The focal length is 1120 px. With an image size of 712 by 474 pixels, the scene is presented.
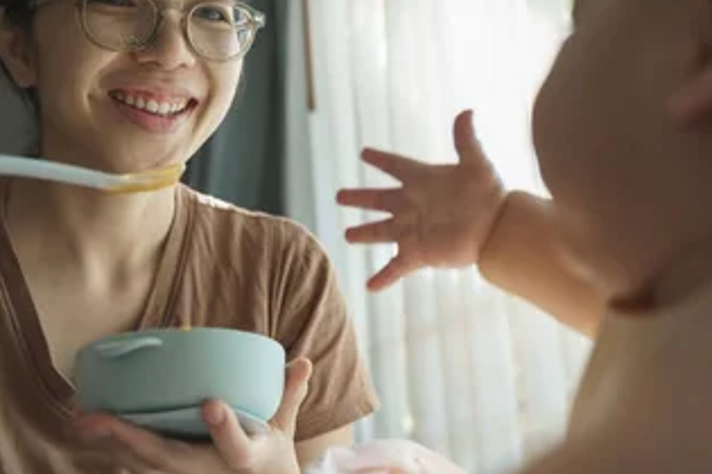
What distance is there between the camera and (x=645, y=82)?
0.45 metres

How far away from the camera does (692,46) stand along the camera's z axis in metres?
0.43

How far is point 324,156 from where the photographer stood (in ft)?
7.11

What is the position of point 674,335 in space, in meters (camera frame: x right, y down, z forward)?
(0.10, 0.03, 0.35)

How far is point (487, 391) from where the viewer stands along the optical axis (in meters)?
1.56

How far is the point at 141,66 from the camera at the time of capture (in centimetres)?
119

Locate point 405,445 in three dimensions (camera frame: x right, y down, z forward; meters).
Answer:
(0.03, 0.14, 0.73)

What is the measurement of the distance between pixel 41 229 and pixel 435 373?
0.73 metres

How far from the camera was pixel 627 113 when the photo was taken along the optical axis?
0.45 metres

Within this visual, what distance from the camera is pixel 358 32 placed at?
2.07 meters

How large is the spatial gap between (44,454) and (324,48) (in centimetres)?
130

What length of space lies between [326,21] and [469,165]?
1.40 m

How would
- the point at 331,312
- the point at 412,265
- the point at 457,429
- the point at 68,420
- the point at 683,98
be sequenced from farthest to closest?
the point at 457,429 → the point at 331,312 → the point at 68,420 → the point at 412,265 → the point at 683,98

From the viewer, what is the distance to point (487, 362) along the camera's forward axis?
157 cm

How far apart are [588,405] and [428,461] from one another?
0.26 meters

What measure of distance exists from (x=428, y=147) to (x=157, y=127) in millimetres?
706

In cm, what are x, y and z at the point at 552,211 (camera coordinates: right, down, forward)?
(13, -2, 75)

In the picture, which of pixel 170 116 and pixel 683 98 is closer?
pixel 683 98

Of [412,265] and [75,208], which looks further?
[75,208]

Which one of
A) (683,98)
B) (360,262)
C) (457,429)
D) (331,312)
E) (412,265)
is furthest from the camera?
(360,262)

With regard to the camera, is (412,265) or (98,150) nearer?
(412,265)

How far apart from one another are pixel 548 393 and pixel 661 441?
1.15 metres

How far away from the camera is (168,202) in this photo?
4.07 ft
